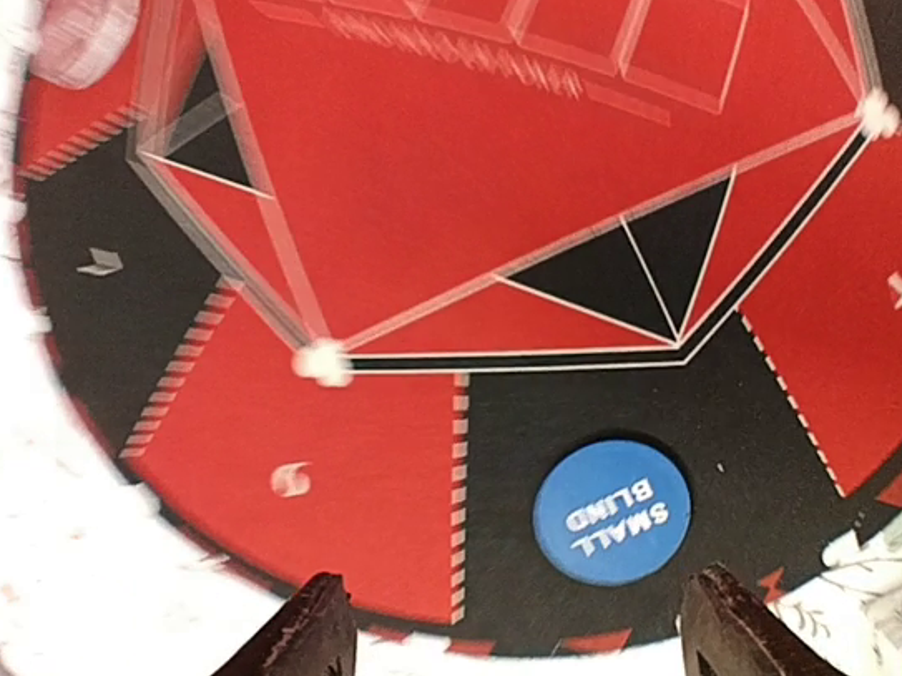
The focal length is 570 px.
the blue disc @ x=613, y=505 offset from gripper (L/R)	right 3.1 cm
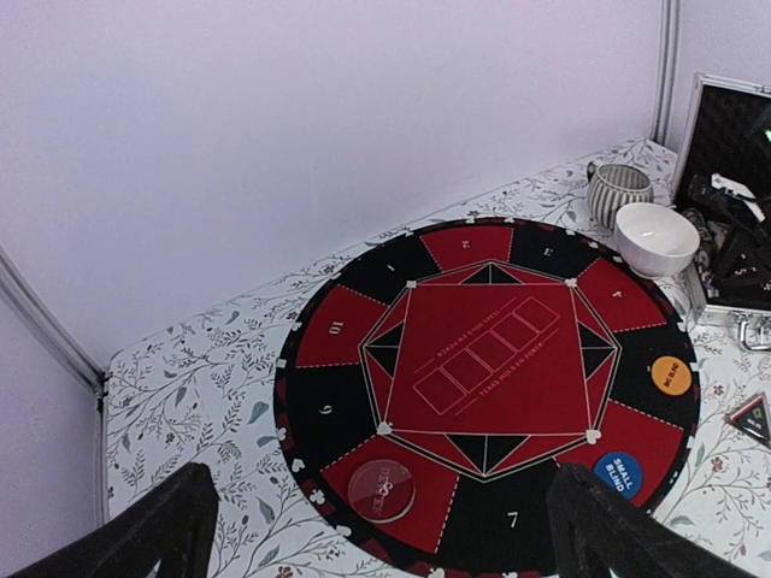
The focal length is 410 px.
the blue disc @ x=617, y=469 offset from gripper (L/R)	right 21.2 cm
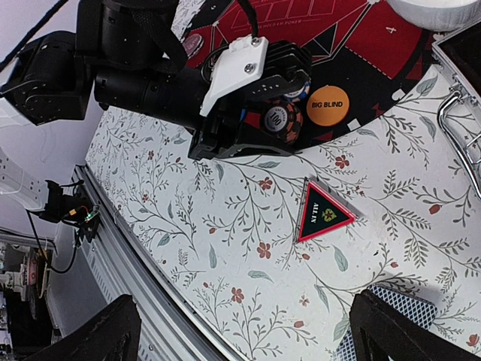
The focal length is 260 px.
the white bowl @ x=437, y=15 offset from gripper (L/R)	right 17.3 cm
